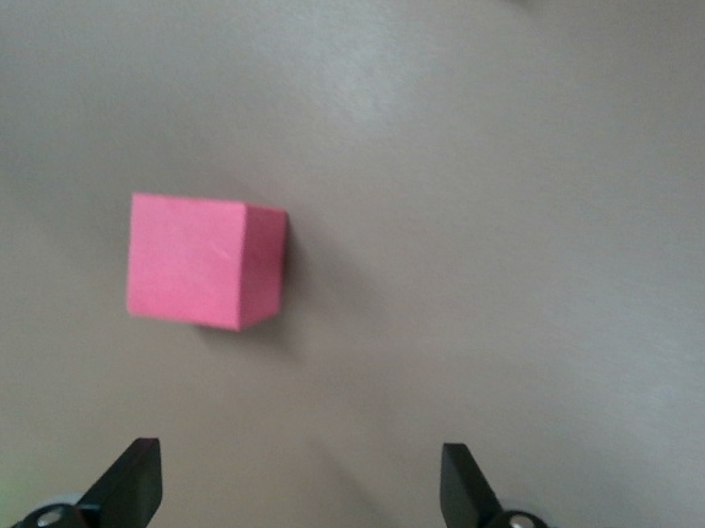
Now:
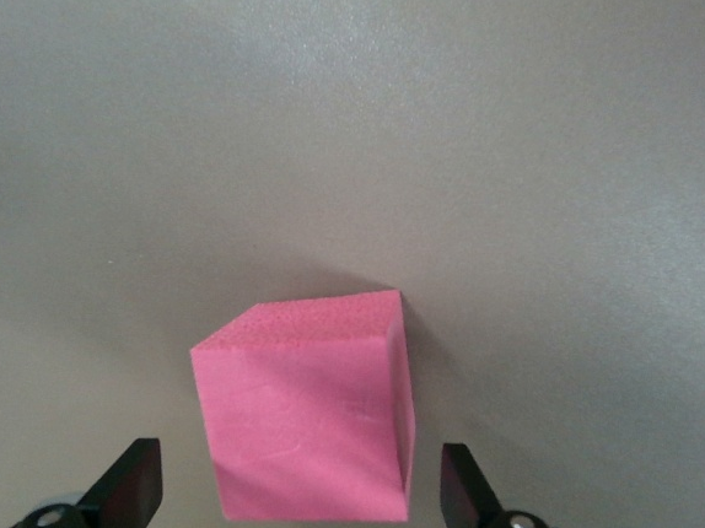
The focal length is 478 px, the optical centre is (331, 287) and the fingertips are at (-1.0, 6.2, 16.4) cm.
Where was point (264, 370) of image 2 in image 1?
[174, 215]
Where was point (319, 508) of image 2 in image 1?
[186, 310]
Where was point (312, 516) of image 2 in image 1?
[181, 317]
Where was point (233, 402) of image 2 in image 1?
[151, 233]
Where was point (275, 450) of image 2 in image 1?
[169, 268]
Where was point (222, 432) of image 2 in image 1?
[140, 252]
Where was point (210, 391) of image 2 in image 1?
[139, 224]
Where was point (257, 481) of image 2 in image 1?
[153, 287]
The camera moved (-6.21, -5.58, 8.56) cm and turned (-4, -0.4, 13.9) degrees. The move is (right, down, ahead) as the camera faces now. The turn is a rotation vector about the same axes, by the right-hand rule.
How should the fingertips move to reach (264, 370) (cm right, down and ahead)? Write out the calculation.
Match in image 1: (174, 215)
Lens distortion: small
Corrected for the turn = (174, 215) rotated by (4, 0.4, -13.9) degrees = (159, 221)
Shift in y = 221 − 370 = -149 px
Pixels from centre = 221 − 287 = -66 px
Depth = (focal length × move down − pixels from centre × move ahead) / shift = (478 × (-5.58) − (-66) × 8.56) / (-149) = (-2667.24 − (-564.96)) / (-149) = -2102.28 / (-149) = 14.1 cm
Right of the camera = (x − centre x) × depth / focal length = (264 − 331) × 14.1 / 478 = -2.0 cm
Down from the camera = (y − centre y) × depth / focal length = (370 − 287) × 14.1 / 478 = 2.4 cm
From the fingertips = (right, down, depth) − fingertips = (-2.0, 2.4, 14.1) − (-1.0, 6.2, 16.4) = (-1.0, -3.8, -2.3) cm
Between the fingers? no
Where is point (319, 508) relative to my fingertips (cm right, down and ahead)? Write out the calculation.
Match in image 1: (186, 310)
Lens distortion: small
Corrected for the turn = (186, 310) rotated by (4, 0.4, -13.9) degrees = (196, 310)
Shift in y = 310 − 508 = -198 px
Pixels from centre = 310 − 287 = 23 px
Depth = (focal length × move down − pixels from centre × move ahead) / shift = (478 × (-5.58) − 23 × 8.56) / (-198) = (-2667.24 − 196.88) / (-198) = -2864.12 / (-198) = 14.5 cm
Right of the camera = (x − centre x) × depth / focal length = (319 − 331) × 14.5 / 478 = -0.4 cm
Down from the camera = (y − centre y) × depth / focal length = (508 − 287) × 14.5 / 478 = 6.7 cm
From the fingertips = (right, down, depth) − fingertips = (-0.4, 6.7, 14.5) − (-1.0, 6.2, 16.4) = (0.6, 0.5, -1.9) cm
Between the fingers? yes
